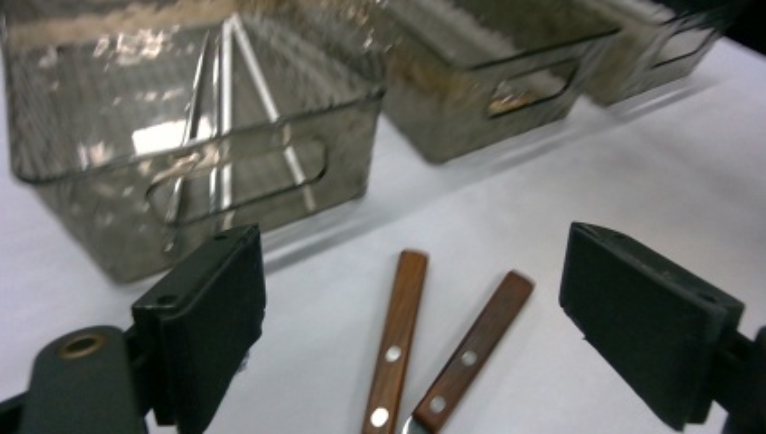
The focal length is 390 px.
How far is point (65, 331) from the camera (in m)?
0.179
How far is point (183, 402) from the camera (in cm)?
6.5
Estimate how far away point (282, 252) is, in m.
0.220
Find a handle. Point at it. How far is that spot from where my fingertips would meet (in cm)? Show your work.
Where the fingertips would meet: pixel (416, 243), depth ≈ 11.4 cm
Handle: pixel (382, 411), depth ≈ 16.4 cm
Ahead = object depth - fingertip depth = 16.4 - 11.4 = 5.0 cm
Right of the fingertips ≈ -1.0 cm
Down from the fingertips ≈ 7.4 cm
Straight-line distance = sqrt(ahead^2 + right^2 + down^2) = sqrt(5.0^2 + (-1.0)^2 + 7.4^2) = 9.0 cm
